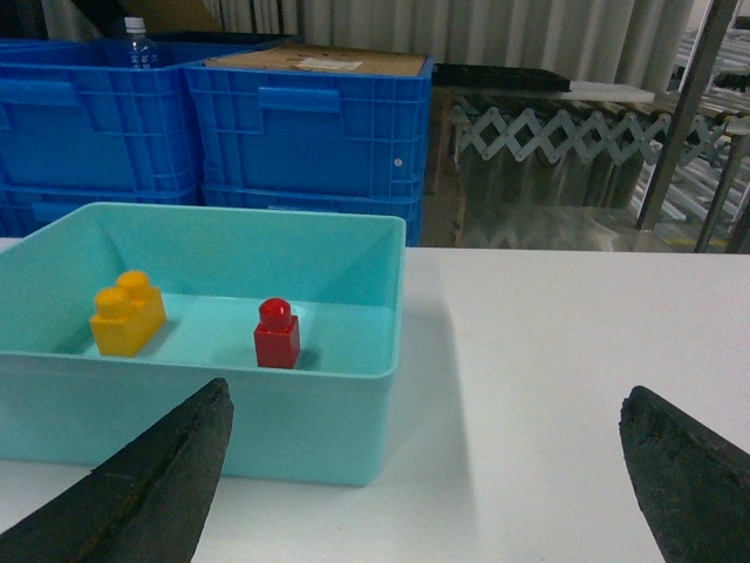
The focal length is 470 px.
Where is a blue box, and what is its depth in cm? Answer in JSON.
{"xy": [324, 134], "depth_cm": 61.6}
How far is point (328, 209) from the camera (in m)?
0.659
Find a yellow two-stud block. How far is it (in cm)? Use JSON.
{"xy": [129, 317], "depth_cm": 39.6}
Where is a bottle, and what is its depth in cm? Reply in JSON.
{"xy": [142, 49], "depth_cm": 83.8}
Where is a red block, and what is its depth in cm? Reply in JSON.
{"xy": [277, 331], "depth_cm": 38.2}
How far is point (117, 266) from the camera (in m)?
0.483
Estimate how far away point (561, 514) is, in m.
0.295
